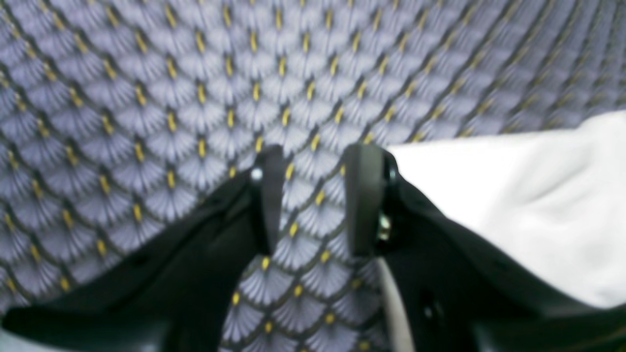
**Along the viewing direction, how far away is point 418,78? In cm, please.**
20.4 centimeters

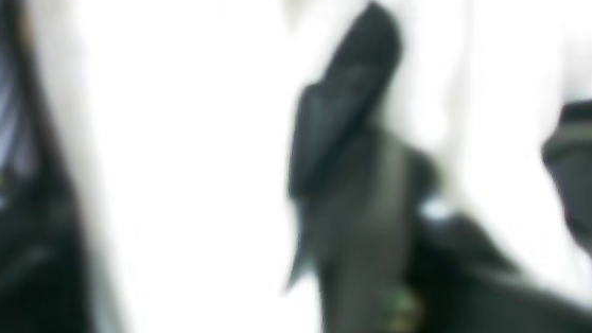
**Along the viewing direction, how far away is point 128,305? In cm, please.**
8.8 centimeters

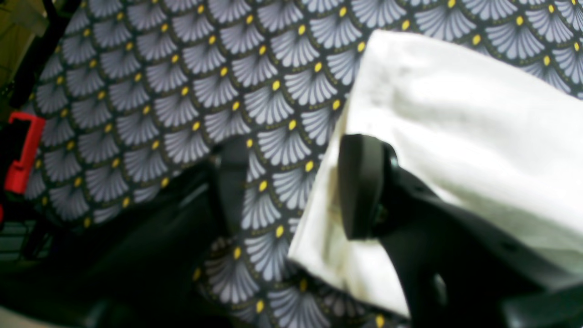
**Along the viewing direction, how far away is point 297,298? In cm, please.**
12.8 centimeters

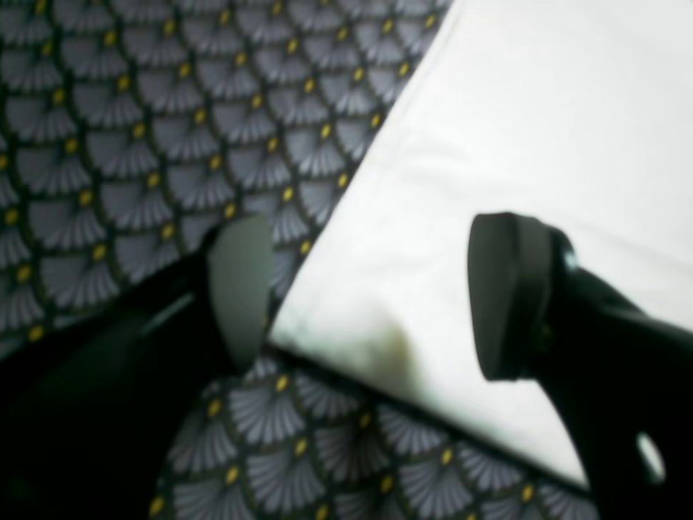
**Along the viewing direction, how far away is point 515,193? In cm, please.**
20.2 centimeters

